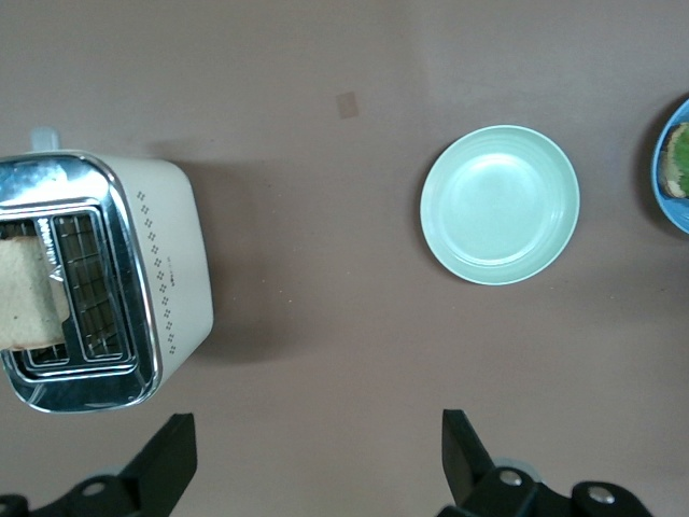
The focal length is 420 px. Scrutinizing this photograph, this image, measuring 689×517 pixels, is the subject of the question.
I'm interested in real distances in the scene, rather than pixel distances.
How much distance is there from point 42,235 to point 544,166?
553 millimetres

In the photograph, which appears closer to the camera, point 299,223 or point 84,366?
point 84,366

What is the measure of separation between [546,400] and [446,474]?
534 millimetres

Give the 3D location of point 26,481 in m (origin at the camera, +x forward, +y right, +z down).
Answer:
(0.636, -0.492, 0.335)

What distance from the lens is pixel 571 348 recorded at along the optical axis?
1.906 ft

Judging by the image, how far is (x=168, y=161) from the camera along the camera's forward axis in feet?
1.756

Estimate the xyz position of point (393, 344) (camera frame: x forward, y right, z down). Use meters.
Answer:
(0.583, 0.064, 0.113)

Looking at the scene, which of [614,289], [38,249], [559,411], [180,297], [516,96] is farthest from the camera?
[559,411]

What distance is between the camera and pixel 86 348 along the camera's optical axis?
1.305ft

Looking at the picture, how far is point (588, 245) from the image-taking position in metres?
0.552

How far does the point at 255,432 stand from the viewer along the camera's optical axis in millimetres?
614

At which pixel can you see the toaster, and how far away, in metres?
(162, 269), 0.418 metres

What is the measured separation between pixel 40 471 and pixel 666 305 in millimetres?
945

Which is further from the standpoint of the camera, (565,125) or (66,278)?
(565,125)

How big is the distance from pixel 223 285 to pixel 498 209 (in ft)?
1.246

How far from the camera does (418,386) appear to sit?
595 millimetres

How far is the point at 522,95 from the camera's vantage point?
1.690 ft

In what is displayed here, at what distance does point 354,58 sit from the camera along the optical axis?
508 mm
